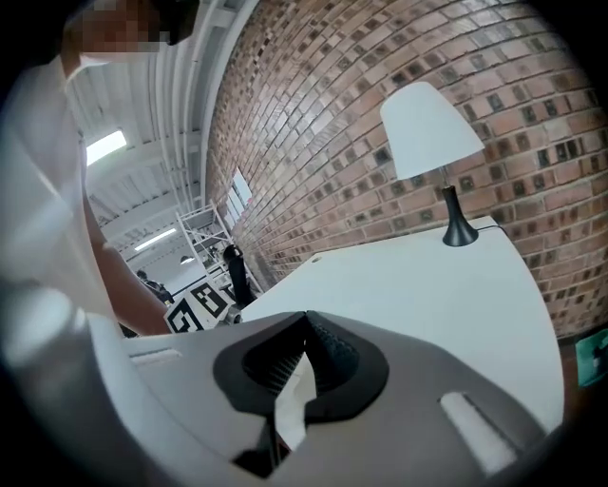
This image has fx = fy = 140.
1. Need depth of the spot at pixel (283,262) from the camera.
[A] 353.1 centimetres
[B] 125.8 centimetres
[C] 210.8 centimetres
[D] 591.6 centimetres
B
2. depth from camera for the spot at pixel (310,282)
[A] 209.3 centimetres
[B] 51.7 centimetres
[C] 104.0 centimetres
B
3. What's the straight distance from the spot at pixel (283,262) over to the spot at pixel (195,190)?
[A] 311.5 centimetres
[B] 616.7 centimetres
A
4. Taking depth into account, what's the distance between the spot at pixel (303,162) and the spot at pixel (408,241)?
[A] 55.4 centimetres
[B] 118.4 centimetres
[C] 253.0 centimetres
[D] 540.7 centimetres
A
